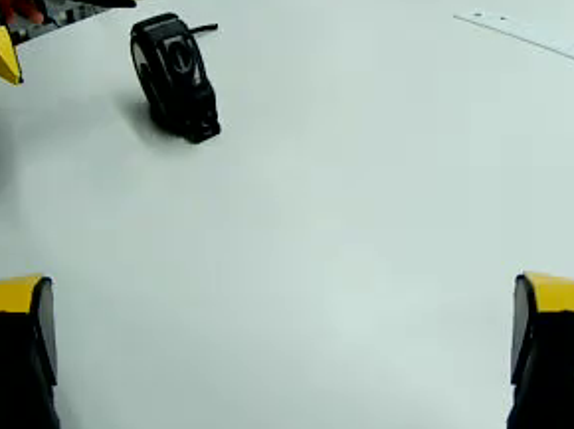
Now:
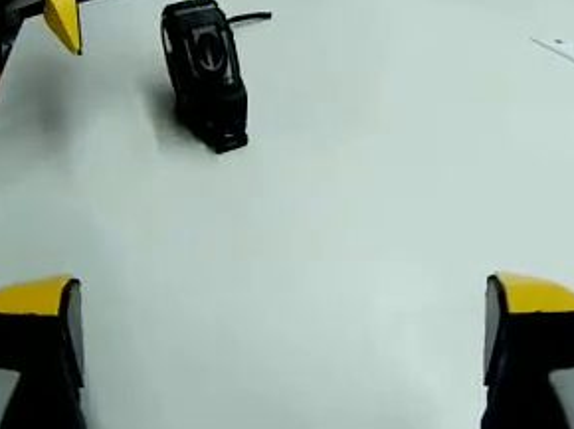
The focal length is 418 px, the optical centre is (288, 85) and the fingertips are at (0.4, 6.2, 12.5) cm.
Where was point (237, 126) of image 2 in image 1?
[210, 117]
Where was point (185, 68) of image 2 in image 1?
[159, 74]
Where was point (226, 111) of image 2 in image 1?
[199, 107]
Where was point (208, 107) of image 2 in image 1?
[184, 108]
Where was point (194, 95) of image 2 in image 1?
[170, 99]
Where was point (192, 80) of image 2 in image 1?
[167, 84]
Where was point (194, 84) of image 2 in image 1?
[169, 87]
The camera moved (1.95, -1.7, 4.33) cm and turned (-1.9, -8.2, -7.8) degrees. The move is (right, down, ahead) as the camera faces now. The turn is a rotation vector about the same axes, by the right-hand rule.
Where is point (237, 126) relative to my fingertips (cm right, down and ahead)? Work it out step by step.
In image 1: (210, 117)
Lens distortion: small
Without the rotation = (210, 117) rotated by (1.9, 8.2, 7.8) degrees = (268, 96)
Disparity in x = 268 - 237 = 31 px
Pixels from centre = 268 - 288 = -20 px
Depth = (focal length · move right - pixels from centre · move ahead) / disparity = (418 · 1.95 - (-20) · 4.33) / 31 = (815.1 - (-86.6)) / 31 = 901.7 / 31 = 29.1 cm
Right of the camera = (x - centre x) · depth / focal length = (237 - 288) · 29.1 / 418 = -3.6 cm
Down from the camera = (y - centre y) · depth / focal length = (126 - 85) · 29.1 / 418 = 2.9 cm
Offset = (right, down, depth) - fingertips = (-3.6, 2.9, 29.1) - (0.4, 6.2, 12.5) = (-4.0, -3.3, 16.6) cm
Between the fingers? no
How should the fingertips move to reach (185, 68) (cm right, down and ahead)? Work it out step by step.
In image 1: (159, 74)
Lens distortion: small
Without the rotation = (159, 74) rotated by (1.9, 8.2, 7.8) degrees = (225, 48)
Disparity in x = 225 - 185 = 40 px
Pixels from centre = 225 - 288 = -63 px
Depth = (focal length · move right - pixels from centre · move ahead) / disparity = (418 · 1.95 - (-63) · 4.33) / 40 = (815.1 - (-272.79)) / 40 = 1087.89 / 40 = 27.2 cm
Right of the camera ≈ -6.9 cm
Down from the camera ≈ -1.1 cm
Offset = (right, down, depth) - fingertips = (-6.9, -1.1, 27.2) - (0.4, 6.2, 12.5) = (-7.3, -7.3, 14.7) cm
Between the fingers? no
